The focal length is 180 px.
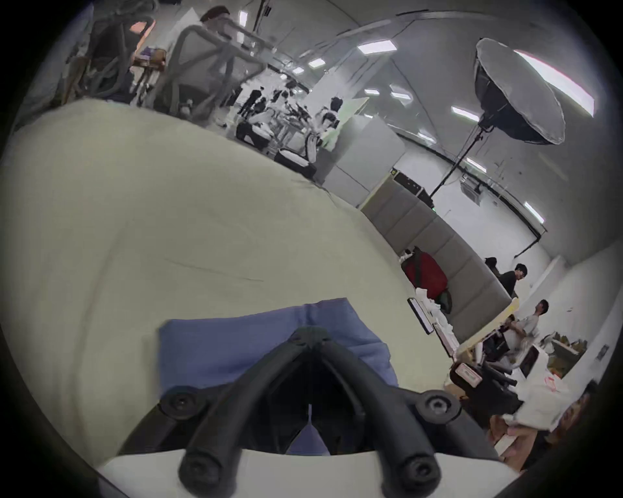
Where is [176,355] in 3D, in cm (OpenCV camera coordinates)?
(-12.2, 9.6, 11.8)

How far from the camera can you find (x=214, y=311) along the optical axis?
181 mm

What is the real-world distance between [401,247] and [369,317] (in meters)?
0.778

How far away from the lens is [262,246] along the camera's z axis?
0.327 metres

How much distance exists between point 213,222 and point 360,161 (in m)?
3.258

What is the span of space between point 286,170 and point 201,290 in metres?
0.848

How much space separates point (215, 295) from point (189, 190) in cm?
24.0

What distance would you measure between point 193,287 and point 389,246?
1.049 metres

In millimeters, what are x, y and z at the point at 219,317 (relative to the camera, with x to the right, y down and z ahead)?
(-103, 76, 180)

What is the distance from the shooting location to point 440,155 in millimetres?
5440

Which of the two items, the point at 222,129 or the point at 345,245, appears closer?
the point at 345,245

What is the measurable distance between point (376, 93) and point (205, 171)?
7.724 metres

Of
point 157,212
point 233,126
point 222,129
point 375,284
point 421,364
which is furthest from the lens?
point 233,126

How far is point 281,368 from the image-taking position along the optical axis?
70 mm

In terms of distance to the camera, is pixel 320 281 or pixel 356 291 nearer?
pixel 320 281

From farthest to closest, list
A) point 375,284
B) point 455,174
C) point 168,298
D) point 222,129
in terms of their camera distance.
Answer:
1. point 455,174
2. point 222,129
3. point 375,284
4. point 168,298

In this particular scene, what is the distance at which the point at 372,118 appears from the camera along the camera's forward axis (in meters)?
2.462

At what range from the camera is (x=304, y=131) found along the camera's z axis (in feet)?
9.392

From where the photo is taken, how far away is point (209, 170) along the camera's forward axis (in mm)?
403

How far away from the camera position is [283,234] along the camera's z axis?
40.5 cm

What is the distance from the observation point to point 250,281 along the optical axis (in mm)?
251

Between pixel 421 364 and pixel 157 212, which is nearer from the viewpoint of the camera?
pixel 157 212

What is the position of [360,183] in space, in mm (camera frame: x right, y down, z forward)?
(915, -1248, 3268)
